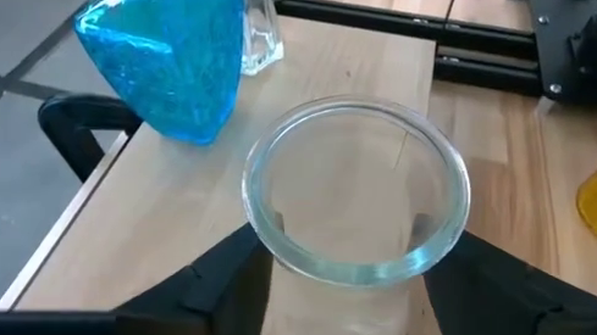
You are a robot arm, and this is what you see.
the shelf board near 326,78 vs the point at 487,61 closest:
The shelf board near 326,78.
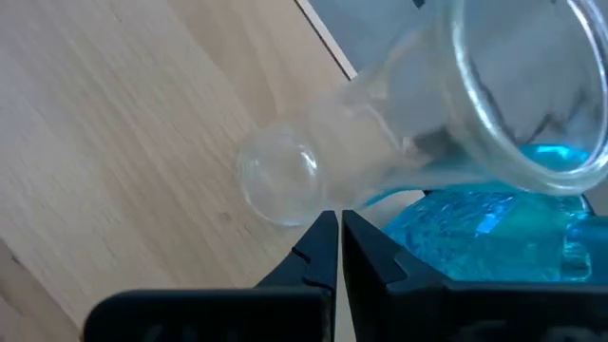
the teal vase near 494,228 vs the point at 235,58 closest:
The teal vase near 494,228.
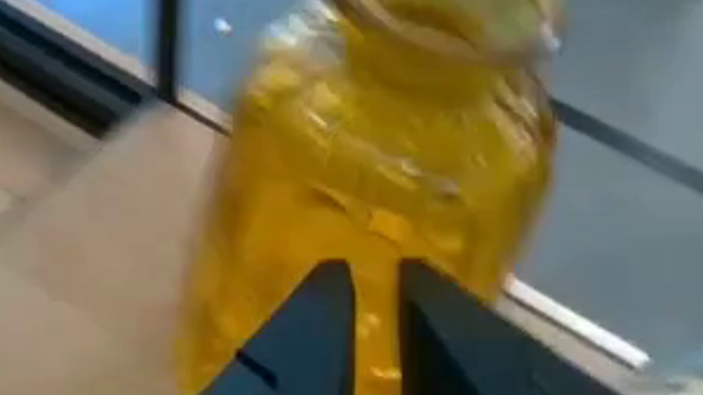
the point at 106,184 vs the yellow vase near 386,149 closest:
The yellow vase near 386,149.
